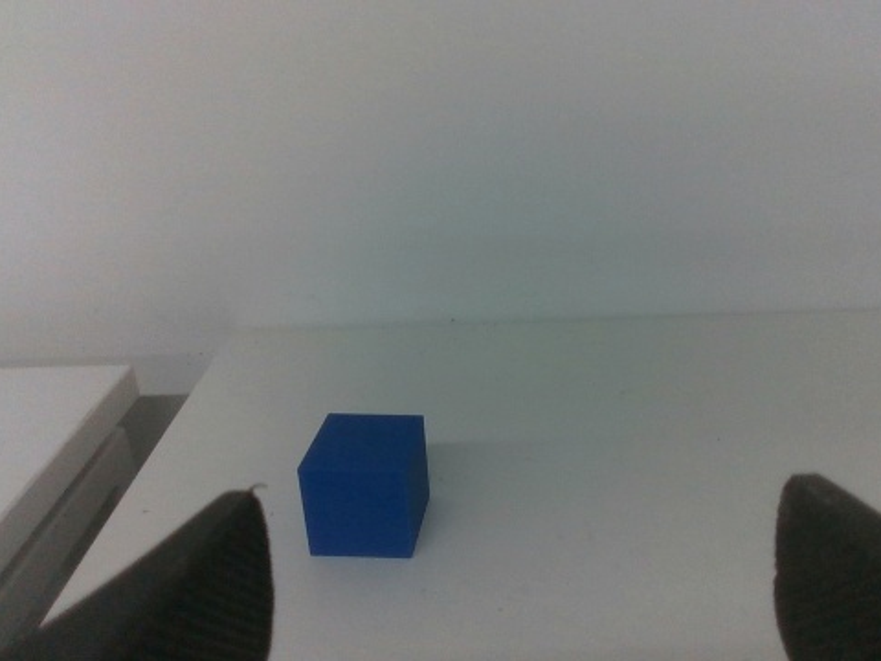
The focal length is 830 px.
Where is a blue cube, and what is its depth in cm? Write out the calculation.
Pixel: (364, 481)
Endpoints: (363, 415), (363, 557)
Apparent size = 557 − 415 = 142 px
True size ≈ 6.9 cm
Depth = focal length × true size ÷ apparent size = 830 × 6.9 ÷ 142 = 40.3 cm
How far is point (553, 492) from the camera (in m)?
0.45
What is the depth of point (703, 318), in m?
0.63
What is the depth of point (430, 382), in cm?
56.6
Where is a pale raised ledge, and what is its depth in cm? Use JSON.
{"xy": [19, 461], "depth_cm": 49.1}
